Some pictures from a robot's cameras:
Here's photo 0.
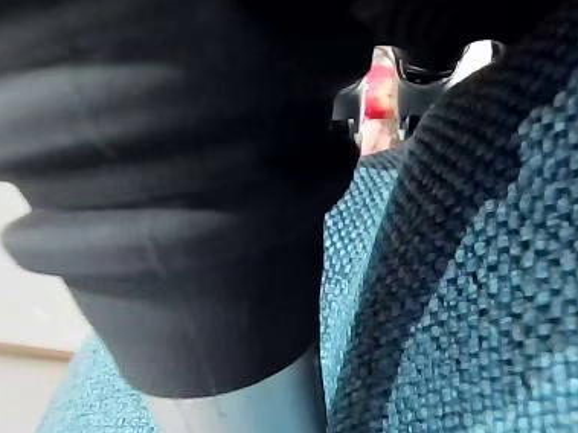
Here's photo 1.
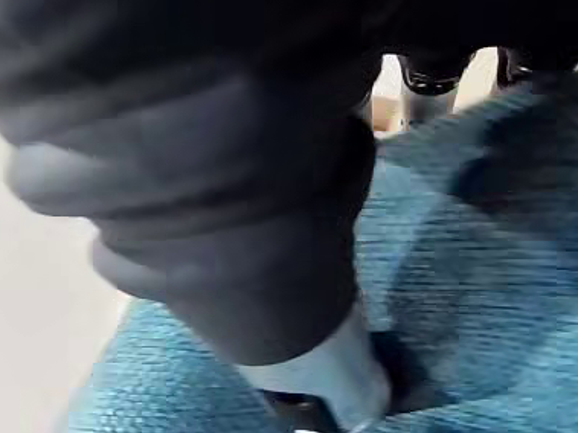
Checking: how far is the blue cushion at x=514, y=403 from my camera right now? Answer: 3.2 inches
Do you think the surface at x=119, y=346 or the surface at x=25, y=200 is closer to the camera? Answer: the surface at x=25, y=200
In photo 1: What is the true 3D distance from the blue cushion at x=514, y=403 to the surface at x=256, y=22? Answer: 3.1 inches
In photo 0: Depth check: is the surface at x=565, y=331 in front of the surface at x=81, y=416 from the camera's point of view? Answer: yes
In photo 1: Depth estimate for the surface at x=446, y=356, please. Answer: 3.6 inches
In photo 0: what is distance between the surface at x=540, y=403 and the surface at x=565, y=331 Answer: 0.4 inches
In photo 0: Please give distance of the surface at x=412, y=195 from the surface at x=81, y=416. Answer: 4.1 inches
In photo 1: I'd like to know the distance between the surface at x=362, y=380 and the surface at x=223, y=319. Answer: 1.2 inches
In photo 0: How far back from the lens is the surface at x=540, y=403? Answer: 2.1 inches
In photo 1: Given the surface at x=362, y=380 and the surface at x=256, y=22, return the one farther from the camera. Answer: the surface at x=362, y=380
